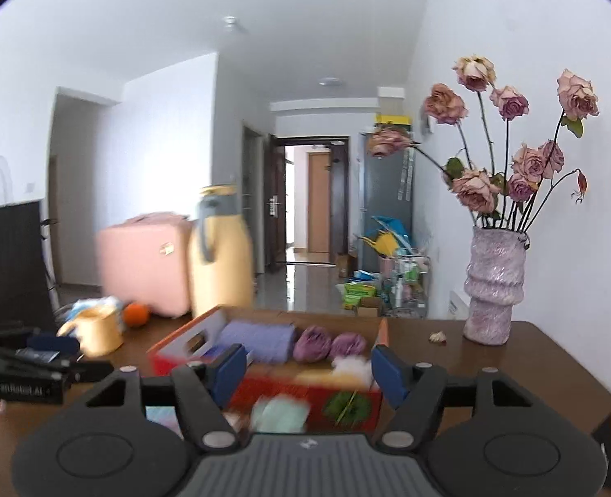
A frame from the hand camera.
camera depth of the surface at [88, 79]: 229.2 centimetres
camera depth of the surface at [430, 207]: 212.7 centimetres
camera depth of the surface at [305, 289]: 367.4 centimetres
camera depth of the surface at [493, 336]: 51.2 centimetres
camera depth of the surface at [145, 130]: 284.9 centimetres
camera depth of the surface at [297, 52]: 274.0 centimetres
